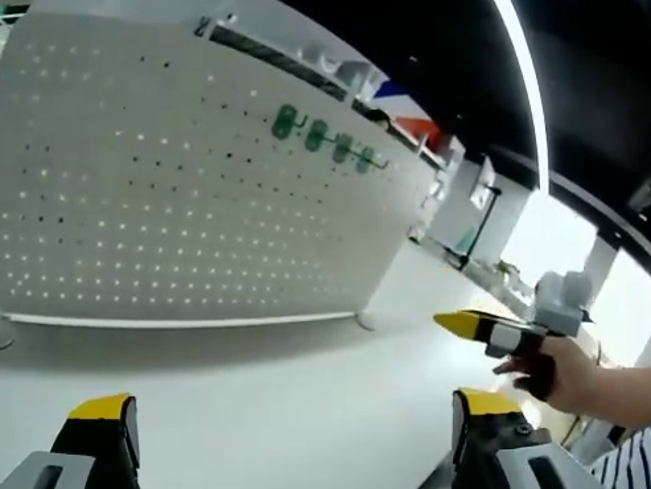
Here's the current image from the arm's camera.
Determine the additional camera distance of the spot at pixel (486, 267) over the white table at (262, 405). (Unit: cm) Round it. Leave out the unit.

287

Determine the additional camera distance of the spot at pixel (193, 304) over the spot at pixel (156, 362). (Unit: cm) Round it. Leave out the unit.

8

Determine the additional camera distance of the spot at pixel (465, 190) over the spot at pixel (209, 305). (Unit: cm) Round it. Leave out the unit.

449

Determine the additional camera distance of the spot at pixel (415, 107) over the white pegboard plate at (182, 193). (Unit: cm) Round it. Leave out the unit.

371

